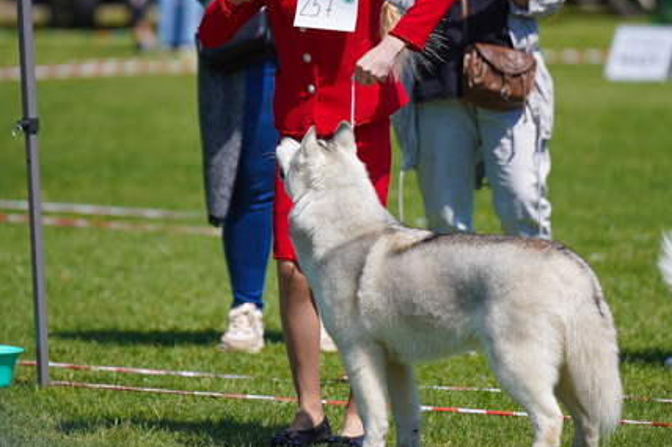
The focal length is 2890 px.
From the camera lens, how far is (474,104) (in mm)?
12272

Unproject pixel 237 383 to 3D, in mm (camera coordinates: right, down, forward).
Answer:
(-426, 695, 12551)

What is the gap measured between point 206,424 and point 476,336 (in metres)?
1.98

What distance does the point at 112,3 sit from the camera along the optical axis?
41058 mm

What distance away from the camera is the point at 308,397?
415 inches

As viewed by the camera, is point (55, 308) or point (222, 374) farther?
point (55, 308)

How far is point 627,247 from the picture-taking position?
1792 centimetres

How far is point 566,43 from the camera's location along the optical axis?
121 ft

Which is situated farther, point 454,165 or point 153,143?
point 153,143

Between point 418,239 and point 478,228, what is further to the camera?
point 478,228

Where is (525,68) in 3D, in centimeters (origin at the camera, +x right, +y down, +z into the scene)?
(80, -65, 1217)

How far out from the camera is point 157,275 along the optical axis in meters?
17.4

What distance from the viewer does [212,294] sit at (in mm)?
16470

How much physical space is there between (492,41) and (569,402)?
9.46ft

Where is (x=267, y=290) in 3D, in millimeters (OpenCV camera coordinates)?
(-403, 398, 17033)

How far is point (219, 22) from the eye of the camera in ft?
33.5

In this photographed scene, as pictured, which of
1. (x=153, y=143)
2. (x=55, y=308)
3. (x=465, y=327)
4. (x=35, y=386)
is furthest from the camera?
(x=153, y=143)

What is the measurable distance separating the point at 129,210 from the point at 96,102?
8604mm

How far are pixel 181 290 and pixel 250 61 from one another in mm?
3950

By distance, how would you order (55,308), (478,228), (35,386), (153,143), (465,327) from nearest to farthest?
(465,327) < (35,386) < (55,308) < (478,228) < (153,143)

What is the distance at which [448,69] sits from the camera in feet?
40.5

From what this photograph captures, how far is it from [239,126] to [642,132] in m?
13.8

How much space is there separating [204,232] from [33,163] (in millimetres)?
8011
